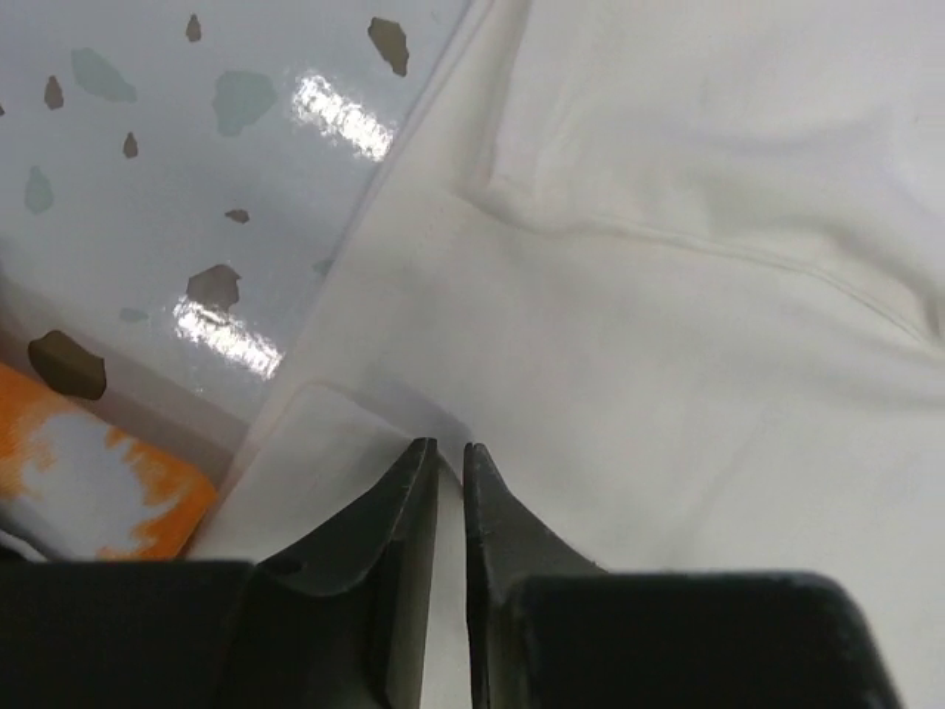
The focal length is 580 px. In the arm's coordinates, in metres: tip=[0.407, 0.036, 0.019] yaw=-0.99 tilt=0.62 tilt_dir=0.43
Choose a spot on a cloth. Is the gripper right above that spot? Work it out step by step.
Cloth: at (674, 313)
Where the gripper would land: (448, 445)
Offset right in the image ≈ 0.060 m
Offset up in the image ≈ 0.036 m
Image right, in the arm's axes = (cos(yaw), sin(yaw)) = (cos(-0.99), sin(-0.99)) = (0.549, -0.836)
Image up, in the arm's axes = (-sin(yaw), cos(yaw)) = (0.836, 0.549)
Move = offset right × image right + offset up × image up = 0.060 × (0.549, -0.836) + 0.036 × (0.836, 0.549) = (0.063, -0.030) m
Goal = tip + move = (0.407, 0.036) + (0.063, -0.030) = (0.470, 0.006) m
Distance to move = √(0.063² + (-0.030)²) = 0.070 m
Lined up (within 0.02 m)? 0.070 ≥ 0.02, so no
